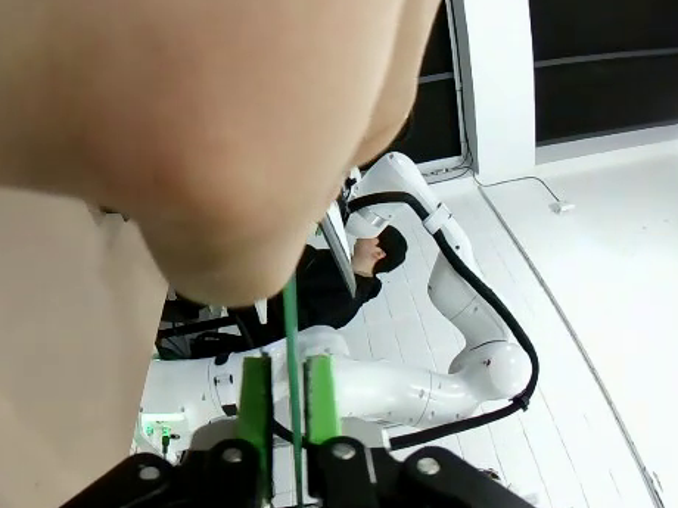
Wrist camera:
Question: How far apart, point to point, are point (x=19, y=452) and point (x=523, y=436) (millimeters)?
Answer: 2963 millimeters

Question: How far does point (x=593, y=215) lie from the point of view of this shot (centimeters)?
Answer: 436.3 centimeters

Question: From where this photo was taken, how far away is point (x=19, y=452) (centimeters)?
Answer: 35.5 centimeters

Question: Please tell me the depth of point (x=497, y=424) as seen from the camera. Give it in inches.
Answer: 116.5 inches

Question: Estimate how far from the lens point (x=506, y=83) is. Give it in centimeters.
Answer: 466.2 centimeters

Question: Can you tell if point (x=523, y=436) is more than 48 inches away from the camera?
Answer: yep

